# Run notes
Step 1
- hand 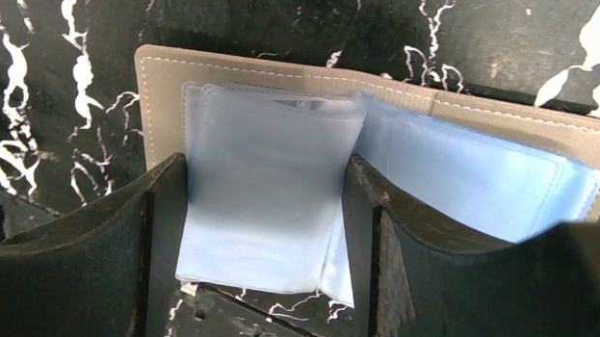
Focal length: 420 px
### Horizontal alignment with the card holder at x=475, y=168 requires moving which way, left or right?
Right.

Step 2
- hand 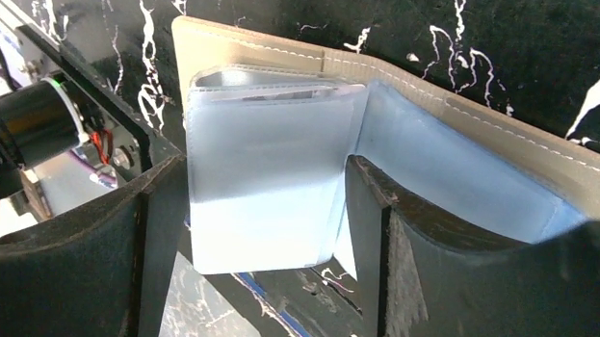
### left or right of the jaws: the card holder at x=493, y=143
Right.

